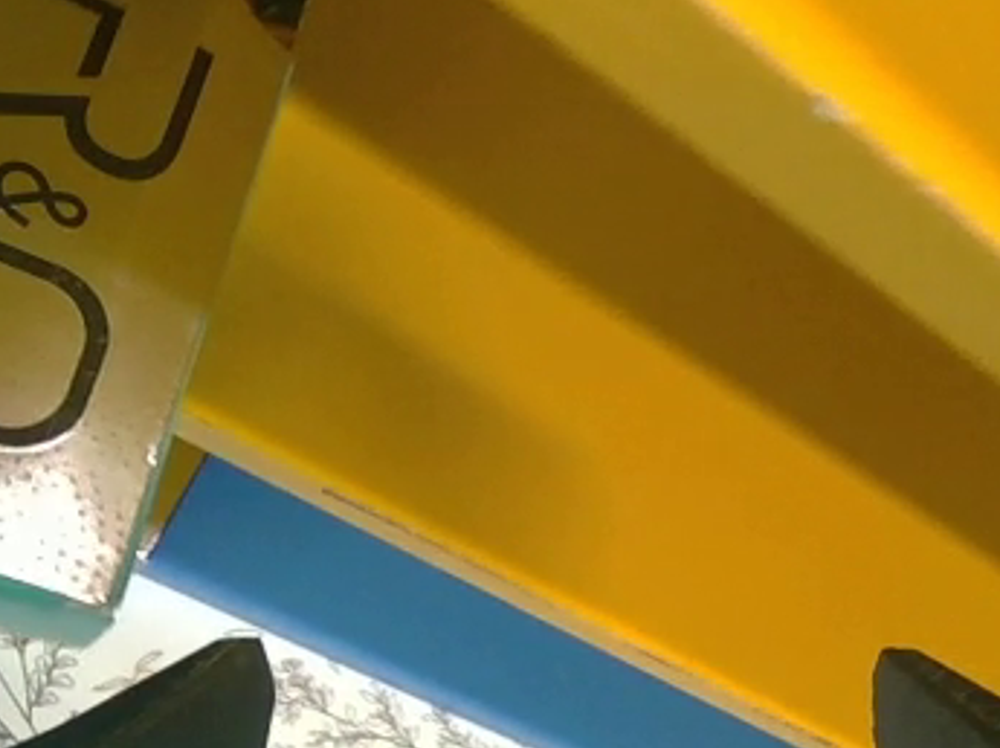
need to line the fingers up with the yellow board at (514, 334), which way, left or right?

left

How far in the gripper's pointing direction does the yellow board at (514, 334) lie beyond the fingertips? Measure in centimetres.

8.6

